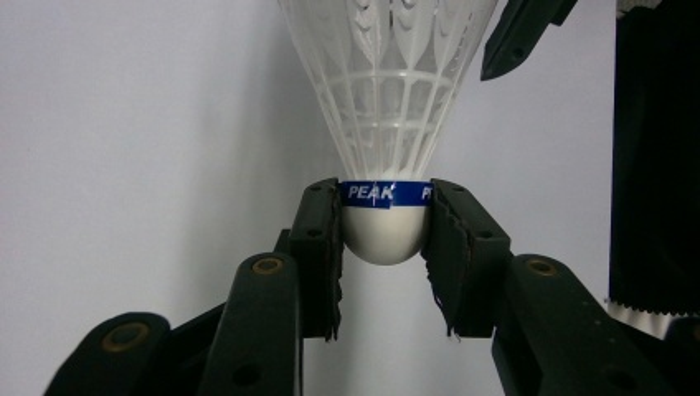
Between the white plastic shuttlecock seen at (385, 124) and the surface at (283, 188), how much farther out is the latter?
=> 108 mm
Is the surface at (608, 142) out past 400 mm from the camera?
=> nope
How far is the surface at (207, 66) away from the white plastic shuttlecock seen at (385, 124)?
=> 158 mm
Along the viewing direction, how far away is the surface at (109, 159)?
=> 200 mm
Find the distance between the surface at (283, 188) and the surface at (608, 142).
=> 176 mm
Estimate depth: the surface at (207, 66).
=> 203 mm
